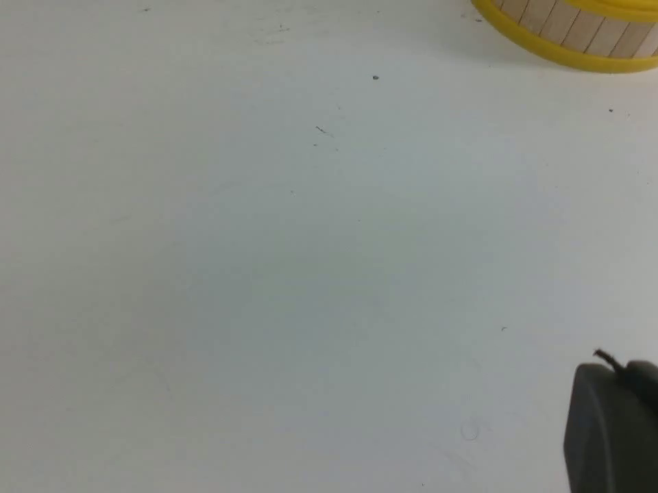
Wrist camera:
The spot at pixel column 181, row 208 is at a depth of 39 centimetres.
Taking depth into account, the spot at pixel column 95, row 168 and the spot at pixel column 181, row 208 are 6 centimetres apart.
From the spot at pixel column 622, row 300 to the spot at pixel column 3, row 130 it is 40 centimetres.
